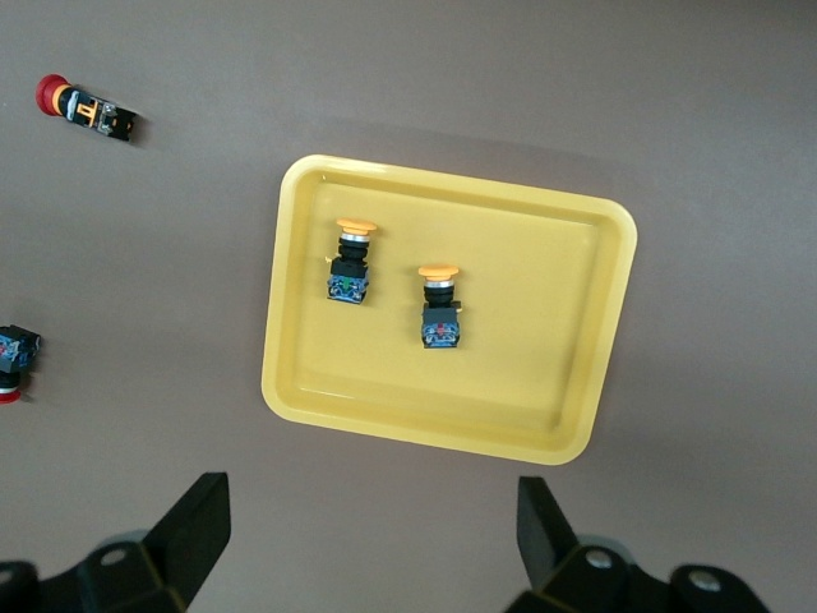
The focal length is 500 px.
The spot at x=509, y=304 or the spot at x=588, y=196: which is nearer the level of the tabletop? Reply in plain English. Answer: It's the spot at x=509, y=304.
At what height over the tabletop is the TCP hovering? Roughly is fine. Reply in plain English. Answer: The drop is 34 cm.
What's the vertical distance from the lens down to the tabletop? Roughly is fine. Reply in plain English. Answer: The camera is at 49 cm.
